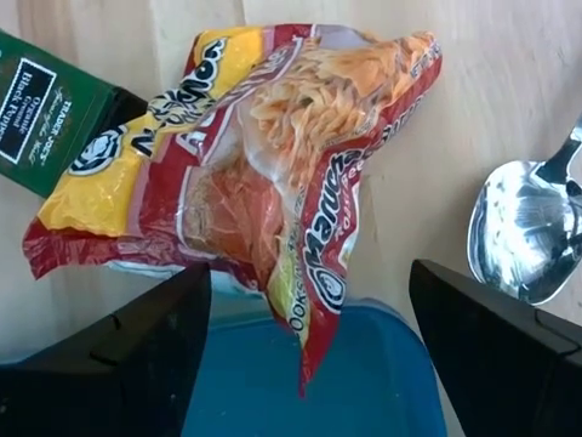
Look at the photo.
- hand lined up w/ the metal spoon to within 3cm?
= No.
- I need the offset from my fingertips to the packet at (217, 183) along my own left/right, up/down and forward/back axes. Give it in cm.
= 2.7 to the left, then 2.8 up, then 0.2 forward
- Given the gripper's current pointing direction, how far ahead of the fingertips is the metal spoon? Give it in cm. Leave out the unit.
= 3.6
